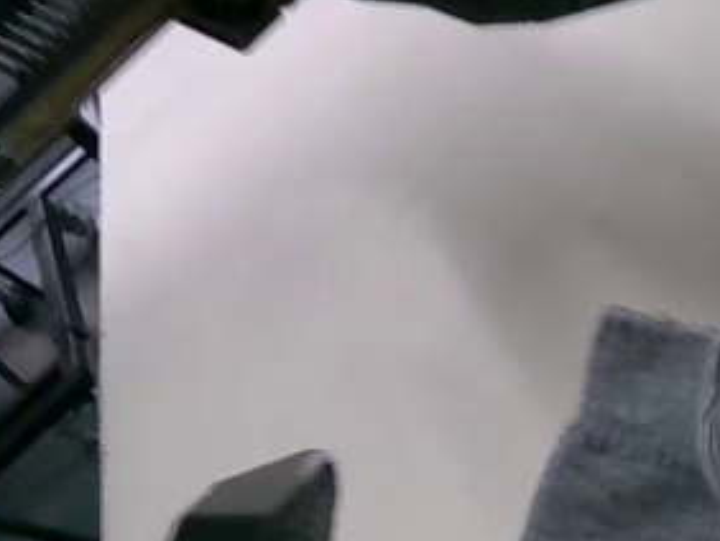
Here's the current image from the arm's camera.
Camera-to-pixel <31, 121> range? Answer: Close to 14.6 cm.
How far back is pixel <141, 251> relative to pixel <82, 52>, as seen by the camera? Answer: Around 20.7 cm, I think.
Which of pixel <471, 384> and pixel <504, 141> is the camera farther from? Answer: Pixel <504, 141>.
Please tell me the depth of pixel <54, 16> as seen from the camera. Answer: About 14.8 cm.
Please report the distance between the lens and pixel <157, 111>. Answer: 43.3 cm, roughly.
How far is pixel <54, 16> located from pixel <31, 121>? Answer: I'd say 1.5 cm.
How far are pixel <504, 141> and pixel <157, 111> from each other? Answer: Estimated: 21.3 cm.
